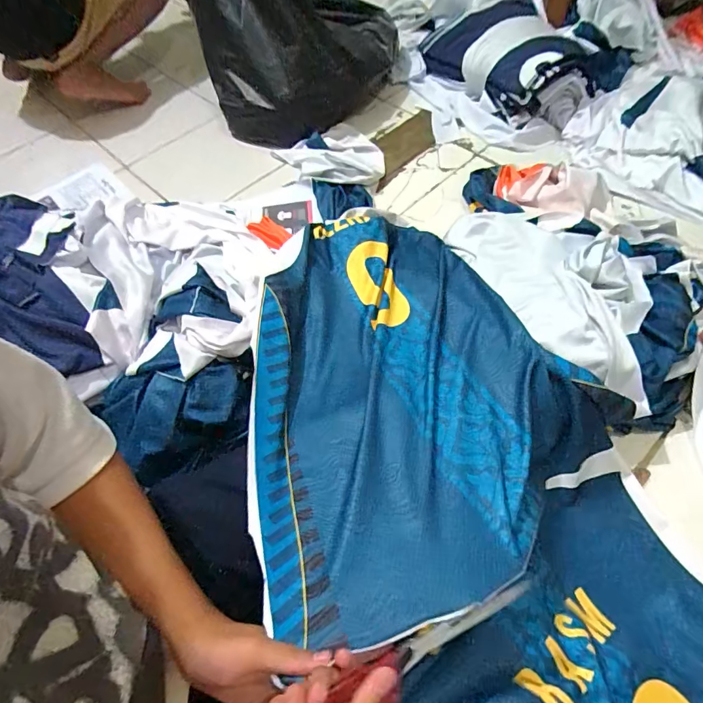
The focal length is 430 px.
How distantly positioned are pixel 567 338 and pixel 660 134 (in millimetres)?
595

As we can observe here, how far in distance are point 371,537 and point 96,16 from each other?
4.493 feet

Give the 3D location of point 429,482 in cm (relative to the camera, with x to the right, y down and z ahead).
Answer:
(8.8, 14.6, 48.1)

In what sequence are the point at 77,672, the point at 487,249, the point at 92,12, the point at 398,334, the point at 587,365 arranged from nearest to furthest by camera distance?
the point at 77,672
the point at 587,365
the point at 398,334
the point at 487,249
the point at 92,12

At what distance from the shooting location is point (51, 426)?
14.88 inches

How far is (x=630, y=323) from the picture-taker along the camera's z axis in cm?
59.1

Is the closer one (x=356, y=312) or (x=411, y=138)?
(x=356, y=312)

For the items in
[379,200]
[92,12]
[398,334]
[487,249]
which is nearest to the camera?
[398,334]

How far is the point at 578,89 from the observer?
94.0cm

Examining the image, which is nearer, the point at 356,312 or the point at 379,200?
the point at 356,312

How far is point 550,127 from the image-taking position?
1000 millimetres

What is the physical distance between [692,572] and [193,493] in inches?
24.83

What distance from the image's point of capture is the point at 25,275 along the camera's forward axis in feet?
2.106

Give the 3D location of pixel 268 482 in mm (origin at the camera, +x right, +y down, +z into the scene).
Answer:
(-91, 144, 477)

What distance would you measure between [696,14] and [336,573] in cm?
181.8

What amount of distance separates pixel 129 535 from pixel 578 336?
1.866ft

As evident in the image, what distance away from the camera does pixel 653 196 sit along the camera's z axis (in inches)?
33.58

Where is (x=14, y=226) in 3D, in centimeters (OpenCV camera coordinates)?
(-53.8, -20.1, 69.2)

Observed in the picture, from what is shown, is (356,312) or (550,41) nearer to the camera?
(356,312)

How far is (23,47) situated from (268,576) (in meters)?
1.489

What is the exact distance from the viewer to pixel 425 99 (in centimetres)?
108.1

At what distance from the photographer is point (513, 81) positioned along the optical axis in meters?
0.971

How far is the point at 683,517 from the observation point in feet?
1.805
